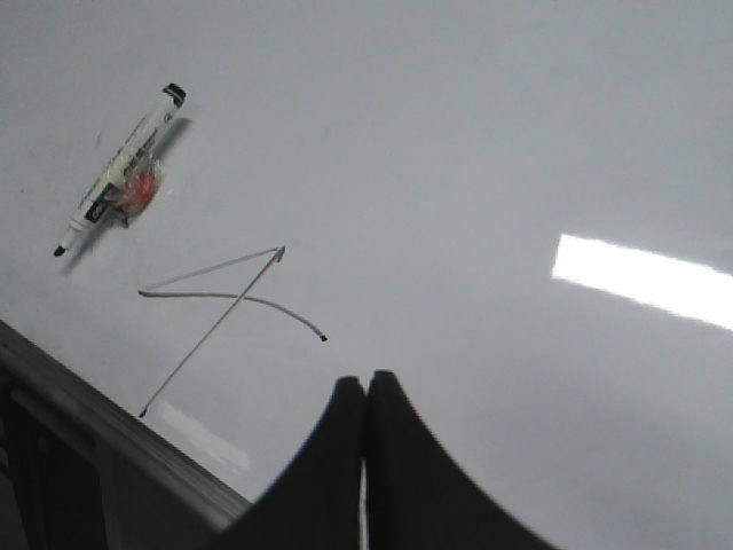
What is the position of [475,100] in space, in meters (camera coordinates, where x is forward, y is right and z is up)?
(0.337, 0.063, 0.097)

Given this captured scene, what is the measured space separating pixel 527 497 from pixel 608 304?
3.73 inches

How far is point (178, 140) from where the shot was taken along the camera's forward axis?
1.331 ft

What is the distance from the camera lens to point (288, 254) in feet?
1.092

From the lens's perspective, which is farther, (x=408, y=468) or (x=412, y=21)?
(x=412, y=21)

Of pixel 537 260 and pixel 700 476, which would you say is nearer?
pixel 700 476

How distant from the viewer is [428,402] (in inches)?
10.64

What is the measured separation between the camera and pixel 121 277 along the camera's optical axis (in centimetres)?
36.6

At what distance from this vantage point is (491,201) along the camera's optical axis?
30.5 centimetres

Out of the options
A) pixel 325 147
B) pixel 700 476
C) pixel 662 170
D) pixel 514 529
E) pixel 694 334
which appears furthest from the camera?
pixel 325 147

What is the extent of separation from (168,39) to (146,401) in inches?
11.66

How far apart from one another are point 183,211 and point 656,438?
300 millimetres

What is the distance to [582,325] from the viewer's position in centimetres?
26.3

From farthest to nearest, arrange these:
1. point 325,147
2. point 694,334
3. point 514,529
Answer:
point 325,147 → point 694,334 → point 514,529

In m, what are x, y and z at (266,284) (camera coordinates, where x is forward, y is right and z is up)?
(0.329, -0.061, -0.013)

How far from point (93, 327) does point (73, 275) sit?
0.156 feet

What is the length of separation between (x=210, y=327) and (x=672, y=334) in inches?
9.47

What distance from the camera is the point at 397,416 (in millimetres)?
94

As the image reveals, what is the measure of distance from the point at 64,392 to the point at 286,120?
0.714ft

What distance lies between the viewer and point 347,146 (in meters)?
0.354

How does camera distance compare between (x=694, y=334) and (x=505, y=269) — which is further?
(x=505, y=269)

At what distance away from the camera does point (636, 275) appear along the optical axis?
26.5cm

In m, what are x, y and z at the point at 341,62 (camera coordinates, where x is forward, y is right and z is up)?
(0.387, -0.020, 0.138)
